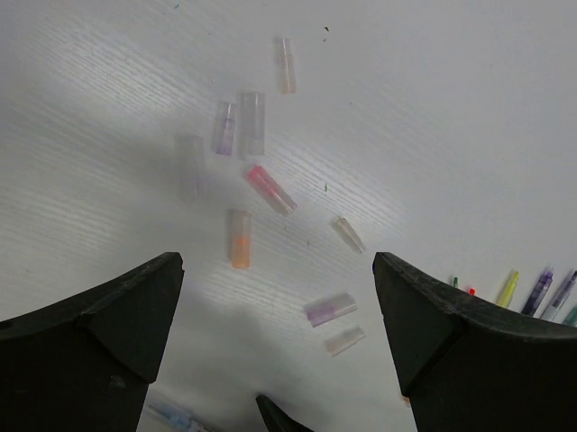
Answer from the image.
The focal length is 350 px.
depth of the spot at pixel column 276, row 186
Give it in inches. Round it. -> 10in
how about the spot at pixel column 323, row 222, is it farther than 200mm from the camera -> yes
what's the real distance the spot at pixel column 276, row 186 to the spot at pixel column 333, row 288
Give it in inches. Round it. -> 4in
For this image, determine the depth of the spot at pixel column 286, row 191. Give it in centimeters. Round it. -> 25cm
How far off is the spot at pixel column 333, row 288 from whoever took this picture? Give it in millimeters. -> 281mm
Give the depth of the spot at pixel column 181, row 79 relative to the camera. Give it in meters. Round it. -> 0.21m
